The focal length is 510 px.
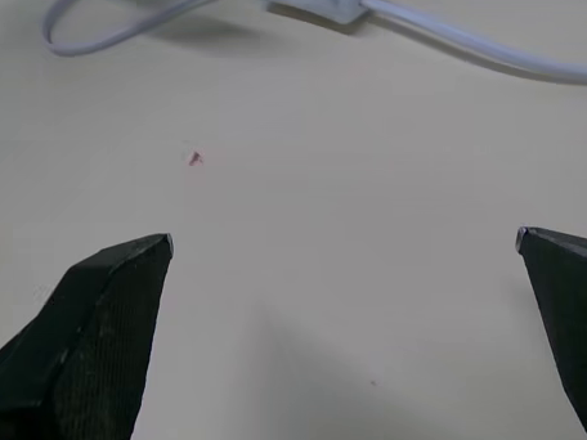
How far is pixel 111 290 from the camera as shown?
73 mm

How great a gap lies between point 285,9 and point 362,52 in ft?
0.176

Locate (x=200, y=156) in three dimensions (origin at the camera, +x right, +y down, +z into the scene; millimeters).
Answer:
(-37, -25, 202)

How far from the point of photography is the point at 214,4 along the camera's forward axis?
25.8cm

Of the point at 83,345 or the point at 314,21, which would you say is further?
the point at 314,21

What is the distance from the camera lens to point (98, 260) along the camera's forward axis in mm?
80

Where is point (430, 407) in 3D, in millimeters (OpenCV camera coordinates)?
(31, 42, 116)

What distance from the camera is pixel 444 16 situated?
0.706 ft

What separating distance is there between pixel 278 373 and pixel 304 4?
170 mm

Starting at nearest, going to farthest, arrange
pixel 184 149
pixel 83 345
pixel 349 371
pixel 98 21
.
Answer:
1. pixel 83 345
2. pixel 349 371
3. pixel 184 149
4. pixel 98 21

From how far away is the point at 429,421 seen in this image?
0.113 meters

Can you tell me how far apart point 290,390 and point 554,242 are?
0.239 ft

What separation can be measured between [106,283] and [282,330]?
0.249 feet

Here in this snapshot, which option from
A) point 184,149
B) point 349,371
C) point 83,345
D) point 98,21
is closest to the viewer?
point 83,345

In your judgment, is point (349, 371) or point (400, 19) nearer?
point (349, 371)

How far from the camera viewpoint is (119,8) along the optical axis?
0.274 meters

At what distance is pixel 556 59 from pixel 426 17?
0.186 feet

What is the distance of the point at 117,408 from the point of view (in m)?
0.075

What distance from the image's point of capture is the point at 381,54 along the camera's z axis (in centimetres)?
21.1

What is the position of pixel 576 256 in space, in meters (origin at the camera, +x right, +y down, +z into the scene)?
(0.046, 0.006, 0.082)

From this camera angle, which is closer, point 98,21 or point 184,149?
point 184,149

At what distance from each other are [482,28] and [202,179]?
0.129 m

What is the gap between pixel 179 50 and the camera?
24.4cm
